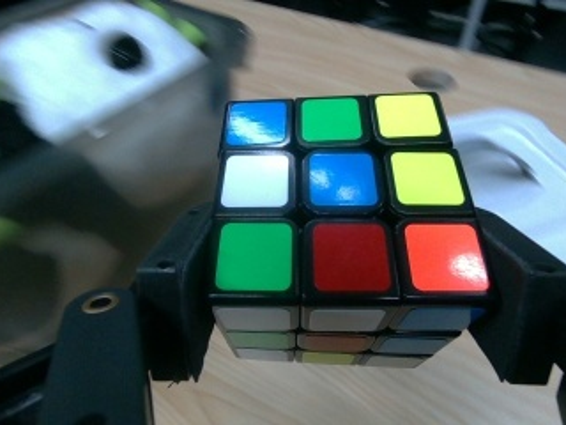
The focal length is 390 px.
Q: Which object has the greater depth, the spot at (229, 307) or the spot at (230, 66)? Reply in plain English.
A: The spot at (230, 66), I'd say.
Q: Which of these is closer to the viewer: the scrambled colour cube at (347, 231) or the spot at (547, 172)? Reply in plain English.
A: The scrambled colour cube at (347, 231) is nearer.
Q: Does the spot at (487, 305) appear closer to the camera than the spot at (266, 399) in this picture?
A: Yes.
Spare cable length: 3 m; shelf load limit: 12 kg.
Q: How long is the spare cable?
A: The spare cable is 3 m long.
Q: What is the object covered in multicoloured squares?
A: A scrambled Rubik's cube
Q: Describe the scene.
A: A black gripper holds a scrambled puzzle cube above a light wooden surface. A blurry white and dark object with green parts is at the left, and a white plastic-looking item is at the right. The background is out of focus.
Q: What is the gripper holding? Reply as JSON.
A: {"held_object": "Rubik's cube"}
